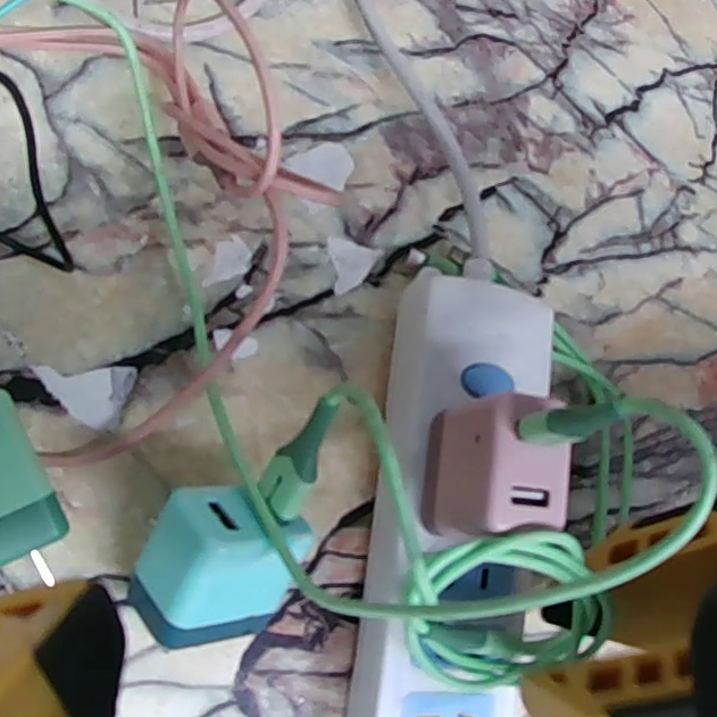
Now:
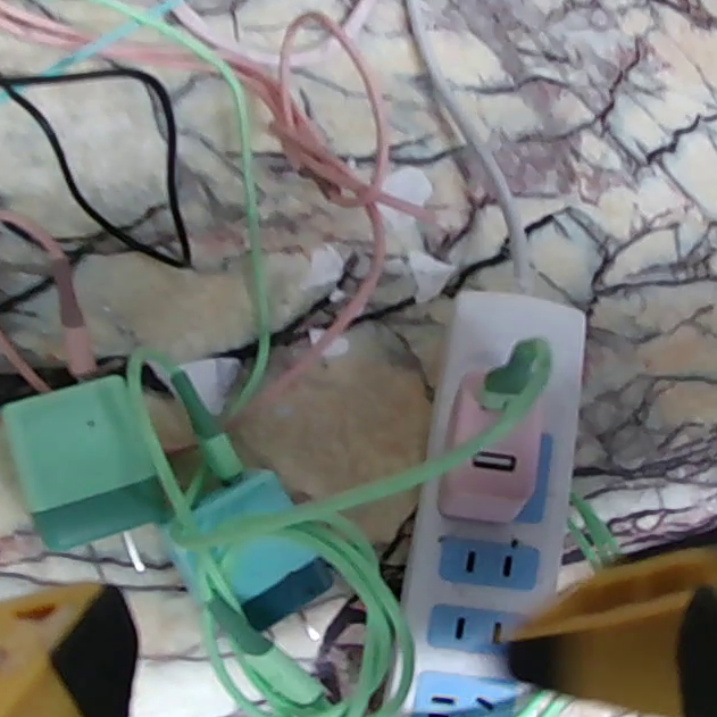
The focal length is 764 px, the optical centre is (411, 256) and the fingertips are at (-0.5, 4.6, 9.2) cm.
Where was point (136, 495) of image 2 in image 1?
[37, 517]
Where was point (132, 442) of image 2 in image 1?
[24, 462]
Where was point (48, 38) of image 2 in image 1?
out of view
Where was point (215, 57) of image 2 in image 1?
[109, 36]
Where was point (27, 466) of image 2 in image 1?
out of view
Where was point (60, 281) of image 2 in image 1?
out of view
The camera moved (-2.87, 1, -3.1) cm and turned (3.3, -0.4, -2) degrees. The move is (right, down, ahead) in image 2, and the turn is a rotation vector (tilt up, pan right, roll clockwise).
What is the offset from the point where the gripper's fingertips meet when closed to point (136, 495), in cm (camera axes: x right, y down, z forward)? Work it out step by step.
Match in image 1: (37, 517)
Lens distortion: too large to triangulate
Depth ≈ 20.1 cm
Right of the camera ≈ -7.9 cm
Down from the camera ≈ 6.9 cm
Offset = (right, down, depth) - fingertips = (-7.9, 6.9, 20.1) - (-0.5, 4.6, 9.2) = (-7.4, 2.3, 10.9) cm
Between the fingers? no
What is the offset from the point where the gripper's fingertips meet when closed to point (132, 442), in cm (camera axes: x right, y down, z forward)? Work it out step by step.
Match in image 1: (24, 462)
Lens distortion: too large to triangulate
Depth ≈ 20.5 cm
Right of the camera ≈ -8.1 cm
Down from the camera ≈ 5.4 cm
Offset = (right, down, depth) - fingertips = (-8.1, 5.4, 20.5) - (-0.5, 4.6, 9.2) = (-7.6, 0.8, 11.3) cm
Between the fingers? no
